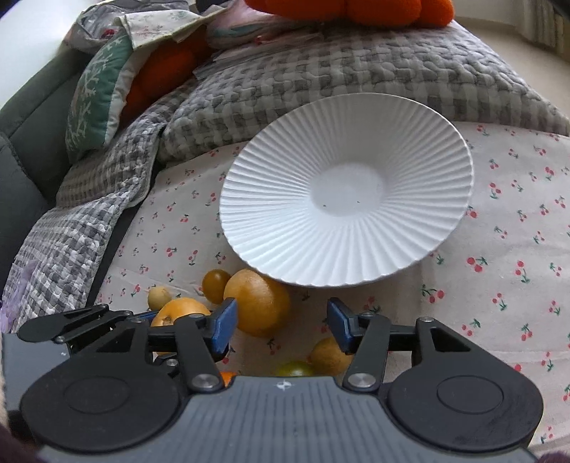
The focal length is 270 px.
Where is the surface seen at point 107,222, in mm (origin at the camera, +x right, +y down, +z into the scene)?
(-251, -28, 318)

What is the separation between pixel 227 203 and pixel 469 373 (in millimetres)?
212

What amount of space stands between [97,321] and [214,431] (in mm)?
166

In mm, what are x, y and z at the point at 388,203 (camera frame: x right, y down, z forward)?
(84, -30, 197)

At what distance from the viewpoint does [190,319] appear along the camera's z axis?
3.67 inches

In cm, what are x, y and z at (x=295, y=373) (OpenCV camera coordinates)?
(0.8, 7.9, 14.6)

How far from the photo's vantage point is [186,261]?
10.52 inches

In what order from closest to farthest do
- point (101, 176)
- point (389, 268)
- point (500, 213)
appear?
1. point (389, 268)
2. point (500, 213)
3. point (101, 176)

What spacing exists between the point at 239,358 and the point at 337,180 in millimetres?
175

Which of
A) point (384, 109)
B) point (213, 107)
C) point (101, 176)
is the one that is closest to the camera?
point (384, 109)

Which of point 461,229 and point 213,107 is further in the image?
point 213,107

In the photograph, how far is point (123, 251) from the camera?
0.329m

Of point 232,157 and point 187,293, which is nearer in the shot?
point 187,293

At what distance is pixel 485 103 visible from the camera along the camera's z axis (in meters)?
0.194

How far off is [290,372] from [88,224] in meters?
0.362

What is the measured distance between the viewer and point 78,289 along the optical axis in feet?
0.927

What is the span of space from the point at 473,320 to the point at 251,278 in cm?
15.1

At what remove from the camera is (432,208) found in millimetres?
158

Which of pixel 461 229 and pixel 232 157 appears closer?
pixel 461 229

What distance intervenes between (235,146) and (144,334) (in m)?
0.308

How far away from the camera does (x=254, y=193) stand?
23.6 centimetres

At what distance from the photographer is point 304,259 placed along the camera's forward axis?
0.583ft

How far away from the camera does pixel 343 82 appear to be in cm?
25.5
